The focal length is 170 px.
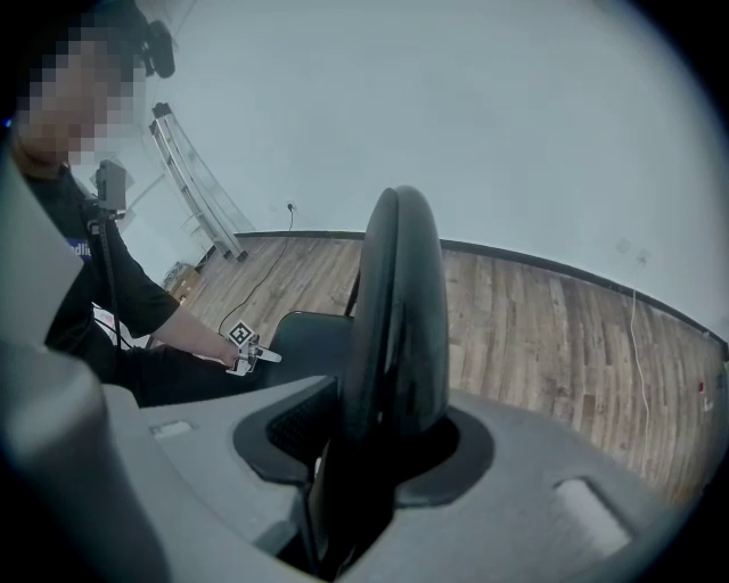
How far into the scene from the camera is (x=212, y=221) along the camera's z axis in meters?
1.341

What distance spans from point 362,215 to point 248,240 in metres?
1.698

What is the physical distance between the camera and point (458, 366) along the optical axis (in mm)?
720

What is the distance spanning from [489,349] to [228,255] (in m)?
2.801

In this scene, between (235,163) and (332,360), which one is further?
(235,163)

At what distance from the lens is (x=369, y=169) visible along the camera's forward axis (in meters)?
0.829

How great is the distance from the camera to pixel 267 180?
44.02 inches

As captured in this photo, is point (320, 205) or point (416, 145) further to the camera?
point (320, 205)

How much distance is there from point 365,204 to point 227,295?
1573mm

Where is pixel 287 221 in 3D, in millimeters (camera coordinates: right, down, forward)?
(-732, -668, 1462)

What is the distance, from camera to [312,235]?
1492mm

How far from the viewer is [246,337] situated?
45.9 centimetres

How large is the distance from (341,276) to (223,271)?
164.6cm

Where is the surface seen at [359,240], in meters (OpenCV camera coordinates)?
(-0.052, -0.416, 1.341)

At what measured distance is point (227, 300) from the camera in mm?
1426

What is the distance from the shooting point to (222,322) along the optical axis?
1.277m

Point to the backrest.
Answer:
(399,306)

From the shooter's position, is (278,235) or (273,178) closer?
(273,178)
